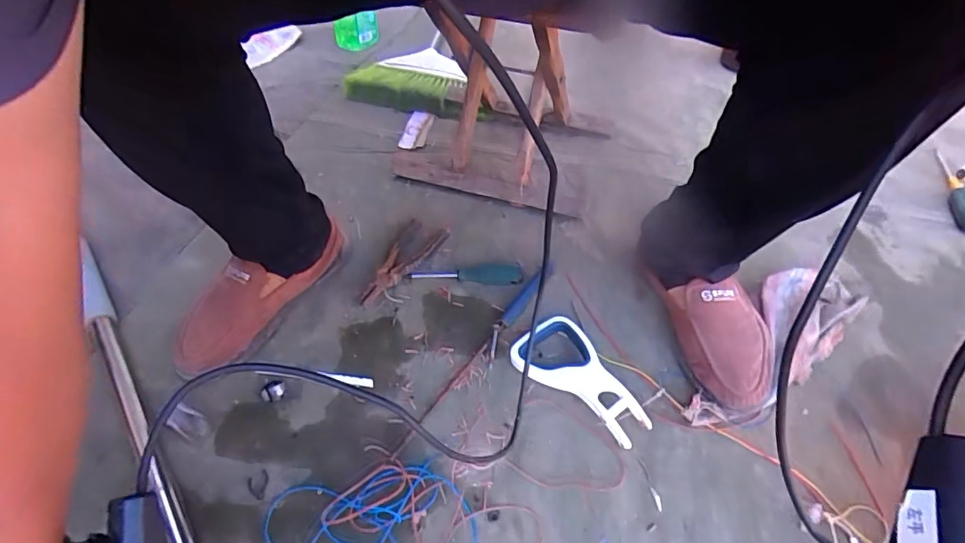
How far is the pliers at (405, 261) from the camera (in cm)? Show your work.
Opposite edges: (359, 304), (444, 228)
Real size across the view ≈ 15.3 cm
Apparent size = √((444 − 359)² + (304 − 228)²) = 114 px
Focal length ≈ 500 px
Distance from the camera = focal length × real size / apparent size = 500 × 15.3 / 114 = 67.1 cm
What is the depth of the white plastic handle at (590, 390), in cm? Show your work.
Opposite edges: (525, 332), (653, 427)
Real size across the view ≈ 17.5 cm
Apparent size = √((653 − 525)² + (427 − 332)²) = 159 px
Distance from the camera = focal length × real size / apparent size = 500 × 17.5 / 159 = 55.0 cm
